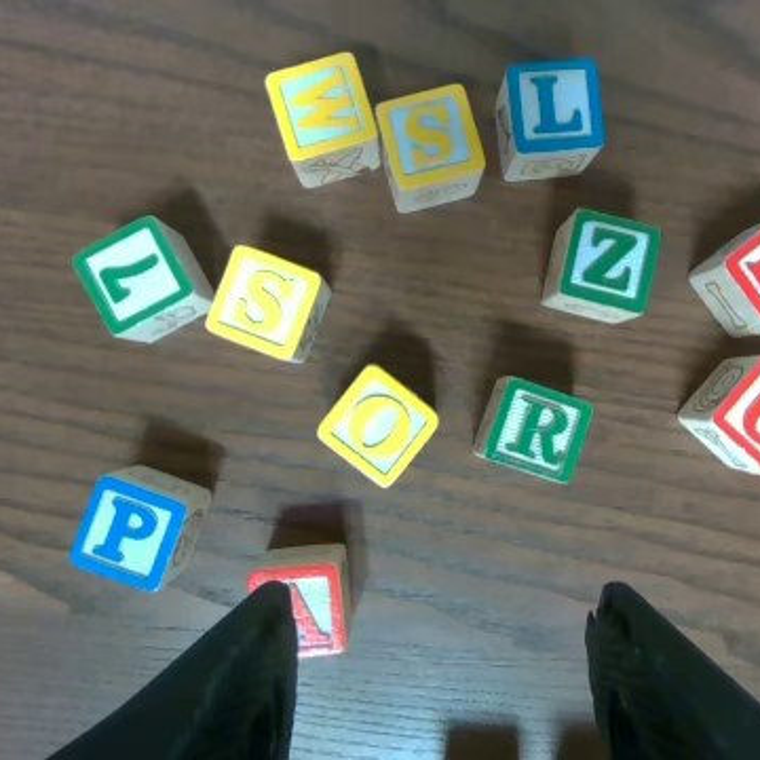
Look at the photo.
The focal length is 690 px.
If the wrist camera rolled 180 degrees about its lens axis, on which side of the yellow cube at (378, 425) would the wooden block at (140, 271) appear, right or left? -> right
Should I advise someone starting from the yellow cube at (378, 425) to search to the right in the image for the wooden block at (140, 271)? -> no
Using screen coordinates where y increases downward, is the dy needed to move a cursor from the yellow cube at (378, 425) to the wooden block at (140, 271) positive or negative? -> negative
If you slide a sheet of paper up over the printed photo from its bottom edge, which of the wooden block at (140, 271) or the yellow cube at (378, 425) gets hidden first? -> the yellow cube
